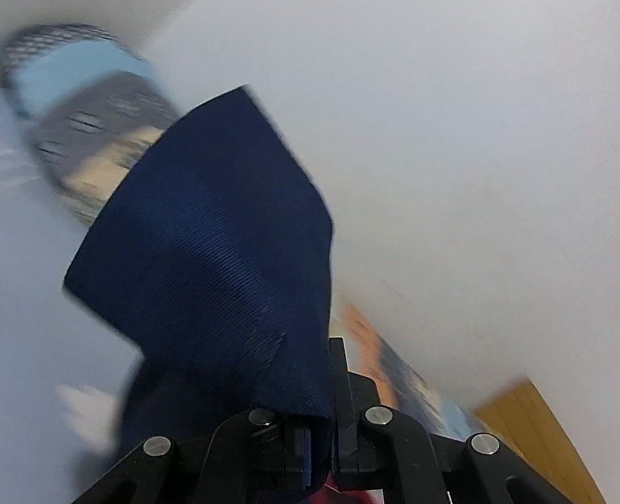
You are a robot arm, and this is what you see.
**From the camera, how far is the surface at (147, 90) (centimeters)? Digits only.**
53.1

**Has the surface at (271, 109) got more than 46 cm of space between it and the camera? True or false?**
true

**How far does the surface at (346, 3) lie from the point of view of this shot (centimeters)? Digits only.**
83.0

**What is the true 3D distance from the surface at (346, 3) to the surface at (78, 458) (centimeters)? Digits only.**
117.4

